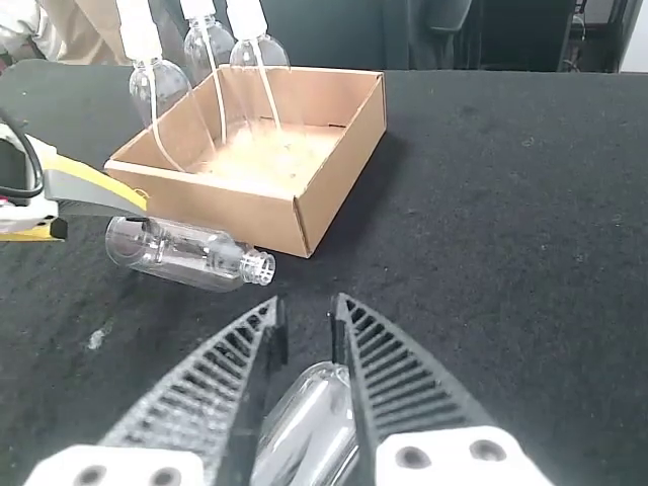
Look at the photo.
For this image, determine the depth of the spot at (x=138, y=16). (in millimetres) 281 millimetres.
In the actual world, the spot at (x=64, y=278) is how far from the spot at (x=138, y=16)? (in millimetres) 173 millimetres.
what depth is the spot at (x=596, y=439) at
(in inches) 7.3 inches.
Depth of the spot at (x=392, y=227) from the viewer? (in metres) 0.285 metres.
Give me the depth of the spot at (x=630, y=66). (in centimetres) 125.6 centimetres.
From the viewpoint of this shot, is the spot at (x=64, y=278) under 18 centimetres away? Nope.
